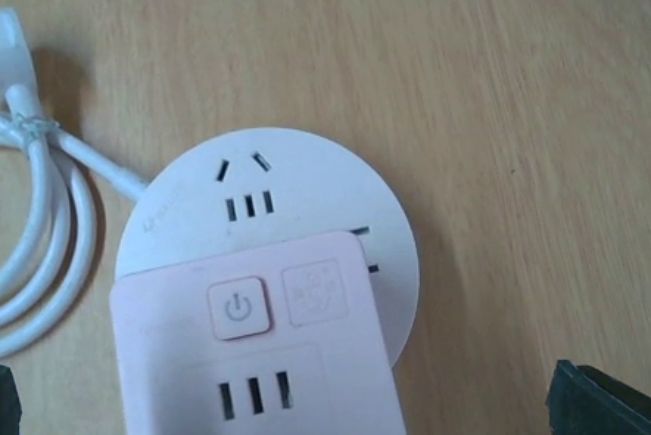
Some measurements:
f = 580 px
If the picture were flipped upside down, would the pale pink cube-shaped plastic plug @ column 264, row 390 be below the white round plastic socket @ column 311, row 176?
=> no
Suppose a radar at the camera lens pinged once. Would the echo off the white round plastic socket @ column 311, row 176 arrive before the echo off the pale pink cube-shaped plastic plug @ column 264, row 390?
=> no
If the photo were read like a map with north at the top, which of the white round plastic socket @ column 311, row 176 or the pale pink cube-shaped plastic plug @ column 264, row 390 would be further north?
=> the white round plastic socket
